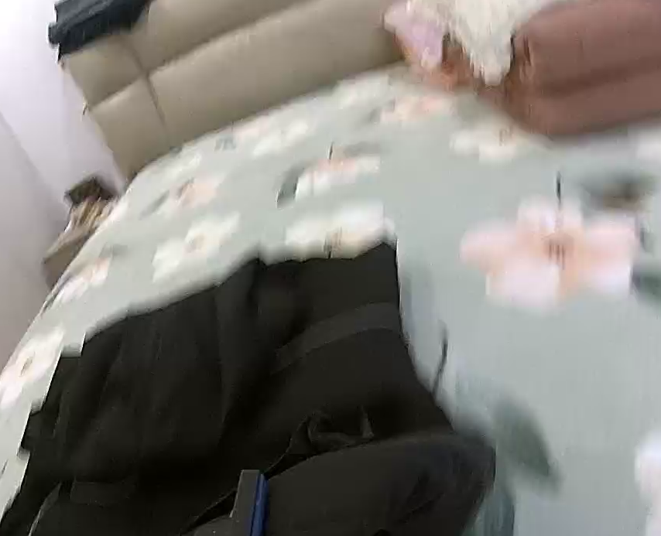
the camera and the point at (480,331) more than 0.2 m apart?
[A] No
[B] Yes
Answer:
[B]
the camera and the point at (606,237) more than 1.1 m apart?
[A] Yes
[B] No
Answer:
[B]
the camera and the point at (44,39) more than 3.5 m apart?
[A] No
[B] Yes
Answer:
[A]
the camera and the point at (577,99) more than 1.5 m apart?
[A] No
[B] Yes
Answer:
[A]
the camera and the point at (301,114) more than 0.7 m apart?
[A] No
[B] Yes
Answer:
[B]
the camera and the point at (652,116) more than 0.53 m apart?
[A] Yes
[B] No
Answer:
[A]
